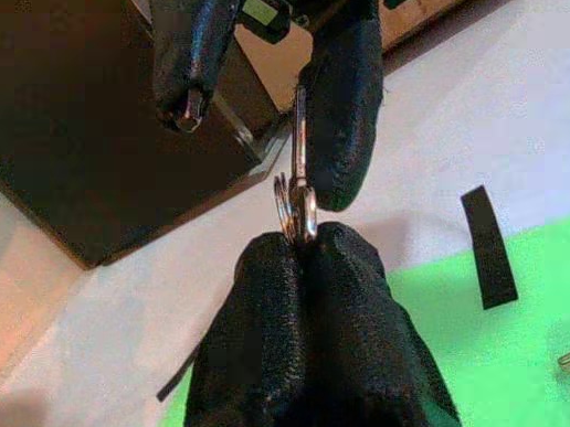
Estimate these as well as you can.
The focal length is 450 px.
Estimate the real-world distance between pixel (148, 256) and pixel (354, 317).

~70 centimeters

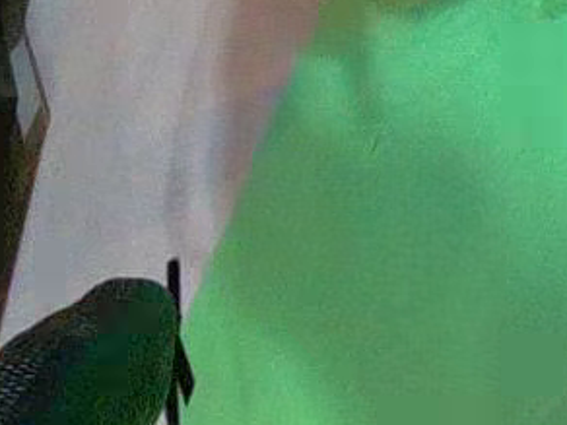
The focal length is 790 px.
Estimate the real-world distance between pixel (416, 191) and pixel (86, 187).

~34 centimeters

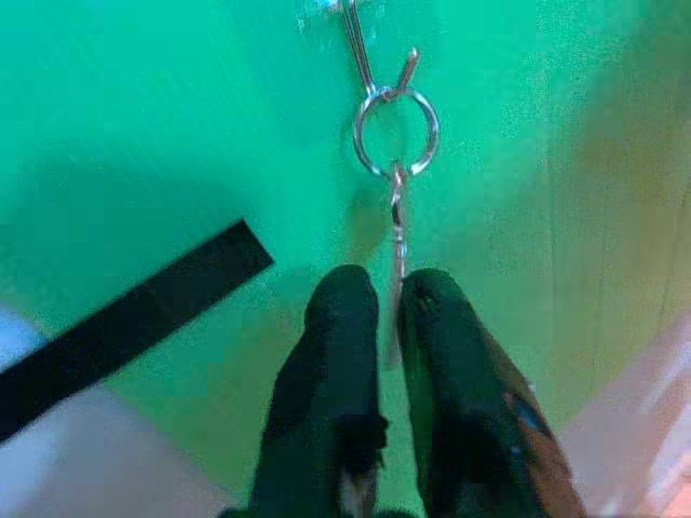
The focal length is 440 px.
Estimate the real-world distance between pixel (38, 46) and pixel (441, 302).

~8 centimeters

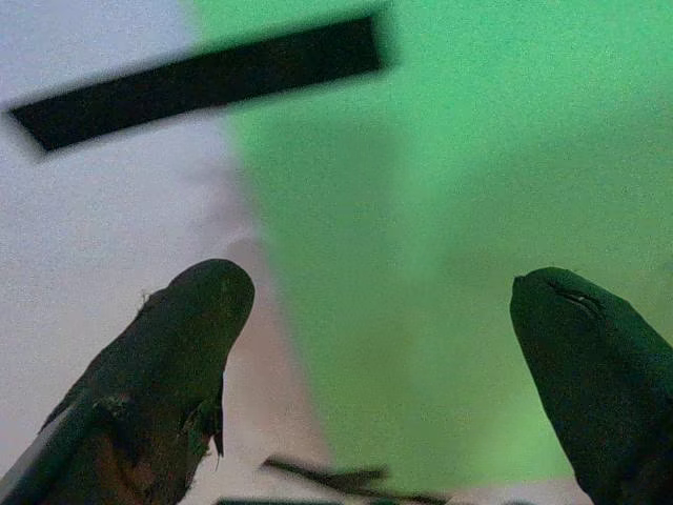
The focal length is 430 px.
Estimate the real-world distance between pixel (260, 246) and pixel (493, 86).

~9 centimeters

